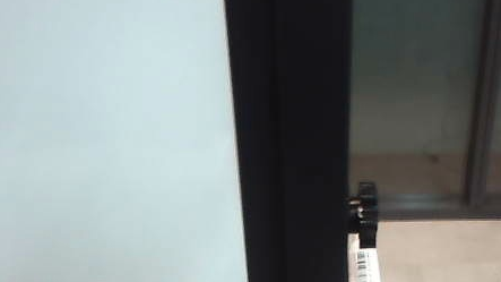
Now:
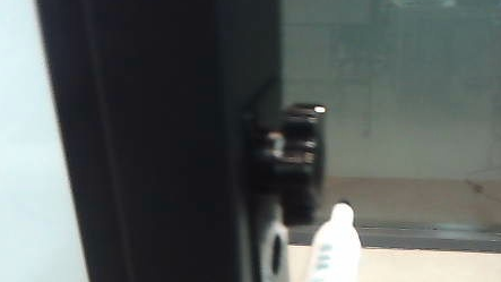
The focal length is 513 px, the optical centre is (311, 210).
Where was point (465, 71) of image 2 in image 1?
[418, 48]
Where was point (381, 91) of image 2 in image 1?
hidden
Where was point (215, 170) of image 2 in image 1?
[335, 235]
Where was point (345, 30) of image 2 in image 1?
hidden
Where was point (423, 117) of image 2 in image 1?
[381, 93]
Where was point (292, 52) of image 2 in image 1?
hidden
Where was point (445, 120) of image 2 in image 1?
[401, 95]
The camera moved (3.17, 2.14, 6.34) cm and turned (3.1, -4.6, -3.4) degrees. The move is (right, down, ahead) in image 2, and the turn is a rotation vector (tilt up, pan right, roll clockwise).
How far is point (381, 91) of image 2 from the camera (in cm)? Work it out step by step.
Match in image 1: hidden, so can't triangulate
Estimated depth ≈ 168.1 cm
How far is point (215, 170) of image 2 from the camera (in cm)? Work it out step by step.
Match in image 1: (335, 235)
Lens distortion: small
Corrected for the turn = (335, 235) rotated by (-3.1, 4.6, 3.4) degrees = (374, 266)
Disparity in x = 374 − 215 = 159 px
Pixels from centre = 374 − 311 = 63 px
Depth = (focal length × move right − pixels from centre × move ahead) / disparity = (513 × 3.17 − 63 × 6.34) / 159 = (1626.21 − 399.42) / 159 = 1226.79 / 159 = 7.7 cm
